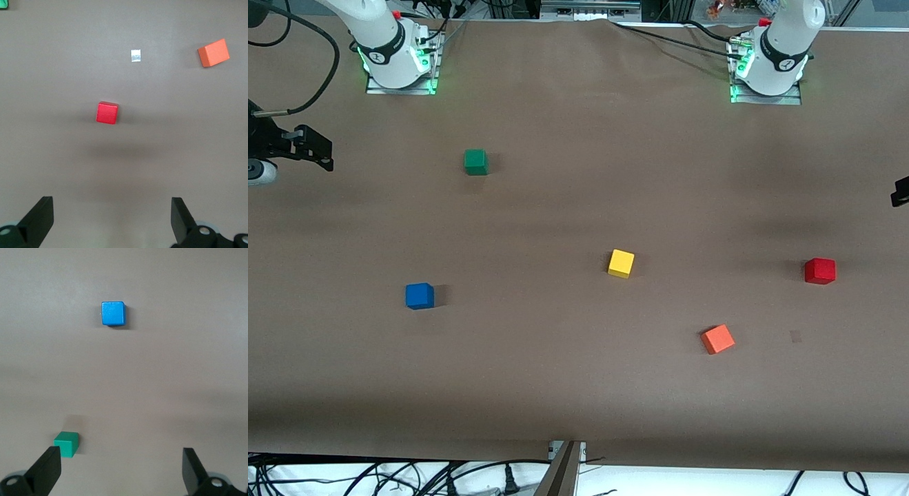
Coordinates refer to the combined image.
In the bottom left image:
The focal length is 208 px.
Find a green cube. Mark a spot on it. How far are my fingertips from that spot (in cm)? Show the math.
Where the fingertips would meet: pixel (123, 452), depth ≈ 16.4 cm
Green cube: pixel (66, 443), depth ≈ 54.1 cm
Forward = object depth - fingertip depth = 54.1 - 16.4 = 37.7 cm
Right of the fingertips ≈ -17.6 cm
Down from the fingertips ≈ 11.4 cm
Straight-line distance = √(forward² + right² + down²) = √(37.7² + (-17.6)² + 11.4²) = 43.1 cm
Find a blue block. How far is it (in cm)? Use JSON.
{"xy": [113, 314], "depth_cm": 46.5}
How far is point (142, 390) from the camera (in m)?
0.550
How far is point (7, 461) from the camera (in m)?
0.612
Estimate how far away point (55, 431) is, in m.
0.585
